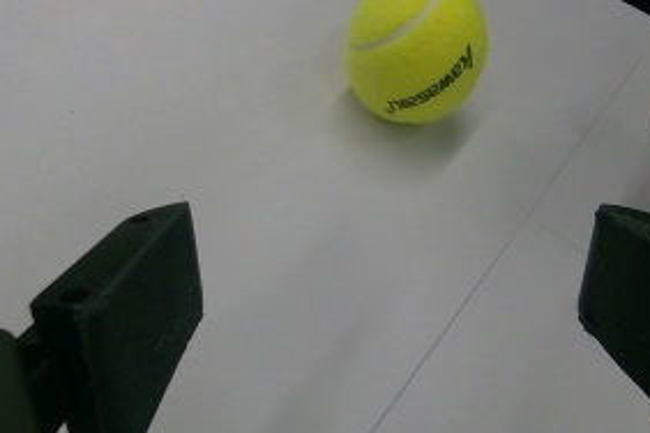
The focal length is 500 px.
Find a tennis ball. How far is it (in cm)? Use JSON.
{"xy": [418, 40], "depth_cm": 20.9}
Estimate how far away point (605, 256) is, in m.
0.095
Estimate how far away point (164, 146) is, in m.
0.223
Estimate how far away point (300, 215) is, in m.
0.218
